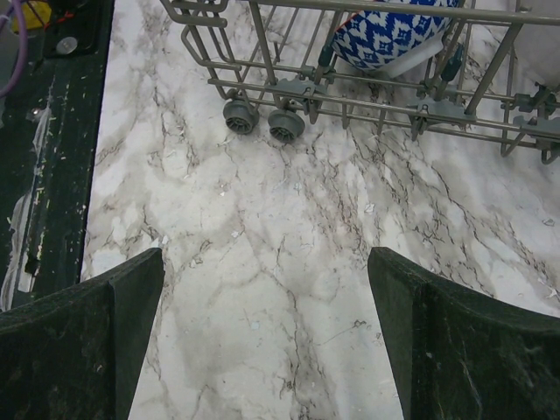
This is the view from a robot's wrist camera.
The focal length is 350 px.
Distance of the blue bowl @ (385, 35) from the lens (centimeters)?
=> 25.6 cm
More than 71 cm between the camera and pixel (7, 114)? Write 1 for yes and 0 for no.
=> 0
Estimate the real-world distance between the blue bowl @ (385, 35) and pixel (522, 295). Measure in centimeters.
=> 22.5 cm
